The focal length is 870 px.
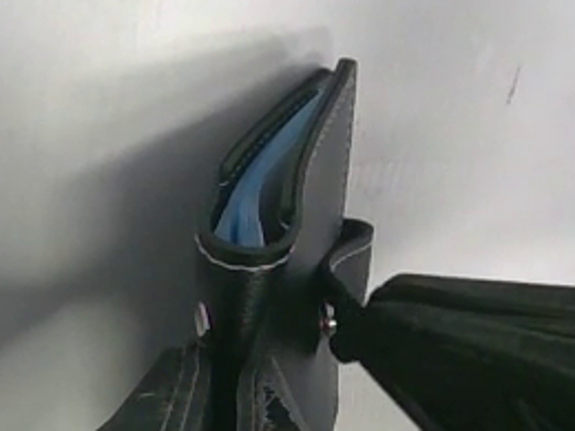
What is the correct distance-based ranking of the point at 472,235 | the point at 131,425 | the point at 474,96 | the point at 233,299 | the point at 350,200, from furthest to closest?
the point at 472,235 → the point at 474,96 → the point at 350,200 → the point at 233,299 → the point at 131,425

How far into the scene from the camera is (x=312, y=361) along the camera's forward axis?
17.2cm

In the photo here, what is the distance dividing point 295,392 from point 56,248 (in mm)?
51

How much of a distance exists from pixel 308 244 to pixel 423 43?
0.09 metres

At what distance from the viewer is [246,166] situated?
146 millimetres

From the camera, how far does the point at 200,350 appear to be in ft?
0.45

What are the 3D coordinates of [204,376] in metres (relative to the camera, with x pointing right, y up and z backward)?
(-0.012, -0.023, -0.124)

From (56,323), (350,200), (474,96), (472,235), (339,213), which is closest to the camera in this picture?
(56,323)

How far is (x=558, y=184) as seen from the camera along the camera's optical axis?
0.33 m

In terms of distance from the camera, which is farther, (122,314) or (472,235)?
(472,235)

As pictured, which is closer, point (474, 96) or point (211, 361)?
point (211, 361)

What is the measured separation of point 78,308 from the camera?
0.16 metres

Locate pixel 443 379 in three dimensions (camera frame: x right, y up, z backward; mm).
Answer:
(28, -30, -158)

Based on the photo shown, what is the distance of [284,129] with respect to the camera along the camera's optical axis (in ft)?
0.51

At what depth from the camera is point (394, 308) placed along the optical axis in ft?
0.54

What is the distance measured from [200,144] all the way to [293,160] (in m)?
0.03

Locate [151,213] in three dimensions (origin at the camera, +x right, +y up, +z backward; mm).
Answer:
(-26, 0, -167)

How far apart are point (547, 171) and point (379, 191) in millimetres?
110

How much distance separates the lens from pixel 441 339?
0.16m

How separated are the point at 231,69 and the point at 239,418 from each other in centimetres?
8.2

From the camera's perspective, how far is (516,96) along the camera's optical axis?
0.887 ft

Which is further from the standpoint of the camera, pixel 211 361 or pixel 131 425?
pixel 211 361
